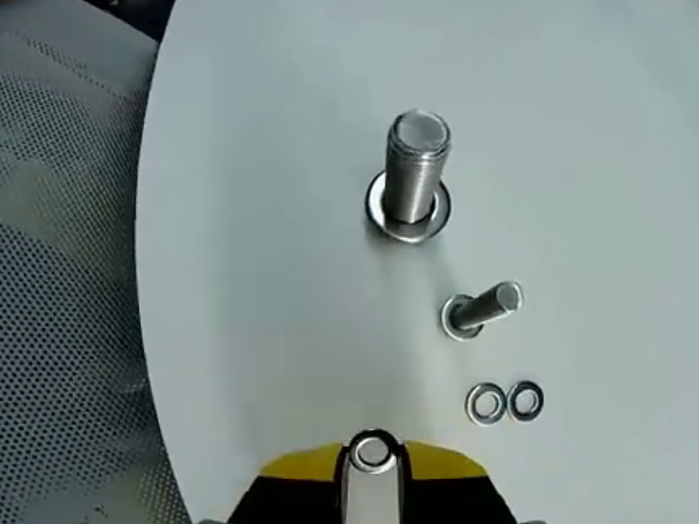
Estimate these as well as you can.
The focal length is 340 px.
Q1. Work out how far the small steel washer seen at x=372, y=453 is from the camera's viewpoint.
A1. 117 mm.

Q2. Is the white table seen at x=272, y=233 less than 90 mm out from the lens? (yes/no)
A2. No.

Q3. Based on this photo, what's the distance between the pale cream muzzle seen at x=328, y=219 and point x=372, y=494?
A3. There isn't a pale cream muzzle in this view.

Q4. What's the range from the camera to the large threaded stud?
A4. 108 mm.

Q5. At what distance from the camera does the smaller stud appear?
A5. 110 mm.

